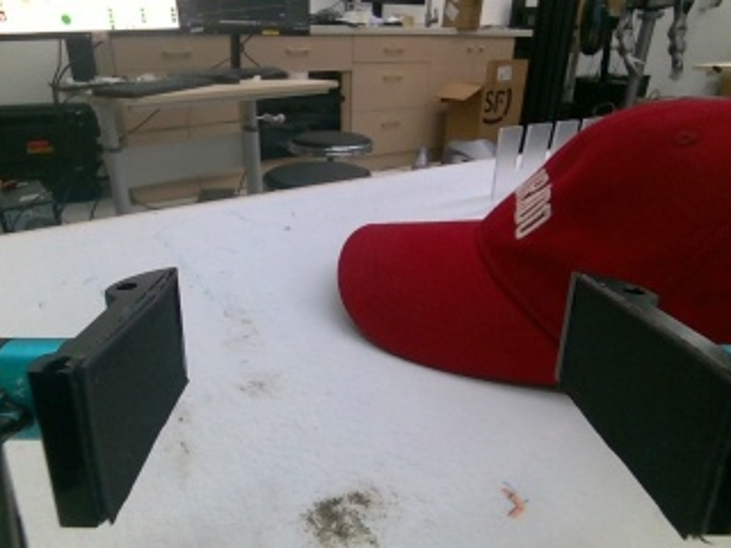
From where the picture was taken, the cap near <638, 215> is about 8.0 in away.
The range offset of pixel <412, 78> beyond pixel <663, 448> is 118.1 in.
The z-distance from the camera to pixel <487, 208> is 17.6 in.
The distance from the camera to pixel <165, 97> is 53.2 in.
